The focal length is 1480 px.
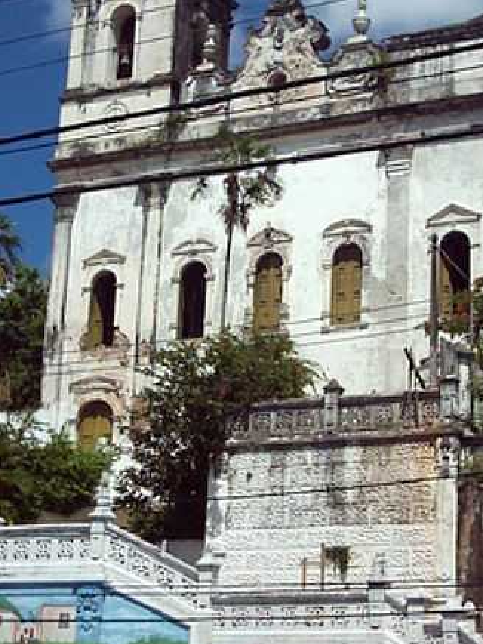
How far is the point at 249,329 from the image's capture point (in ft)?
125

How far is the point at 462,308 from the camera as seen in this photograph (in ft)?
112

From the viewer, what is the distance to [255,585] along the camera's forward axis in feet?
93.0

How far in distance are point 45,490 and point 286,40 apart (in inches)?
602

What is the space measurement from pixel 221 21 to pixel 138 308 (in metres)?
9.86

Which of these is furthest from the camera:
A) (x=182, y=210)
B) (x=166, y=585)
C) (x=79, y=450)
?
(x=182, y=210)

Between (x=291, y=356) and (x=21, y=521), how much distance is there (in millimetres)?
7348

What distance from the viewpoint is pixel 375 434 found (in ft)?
92.9

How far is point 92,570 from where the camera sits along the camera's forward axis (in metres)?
25.4

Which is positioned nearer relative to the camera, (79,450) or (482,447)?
(482,447)

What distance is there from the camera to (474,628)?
2393cm

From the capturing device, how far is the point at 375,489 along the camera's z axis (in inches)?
1100

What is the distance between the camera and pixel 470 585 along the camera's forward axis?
26205 mm

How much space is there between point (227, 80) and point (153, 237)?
4.88 meters

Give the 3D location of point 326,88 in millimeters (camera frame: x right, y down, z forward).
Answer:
(2277, -6258, 39555)

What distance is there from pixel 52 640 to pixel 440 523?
728 cm

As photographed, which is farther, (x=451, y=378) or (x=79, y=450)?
(x=79, y=450)

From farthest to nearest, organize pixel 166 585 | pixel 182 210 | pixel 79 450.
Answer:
pixel 182 210 > pixel 79 450 > pixel 166 585

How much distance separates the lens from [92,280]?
1634 inches

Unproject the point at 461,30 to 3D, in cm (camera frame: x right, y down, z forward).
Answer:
(549, -728, 3680)

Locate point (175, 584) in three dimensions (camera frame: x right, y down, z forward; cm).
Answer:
(-113, 449, 2540)

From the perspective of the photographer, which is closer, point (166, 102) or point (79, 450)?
point (79, 450)

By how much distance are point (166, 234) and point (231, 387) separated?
999cm
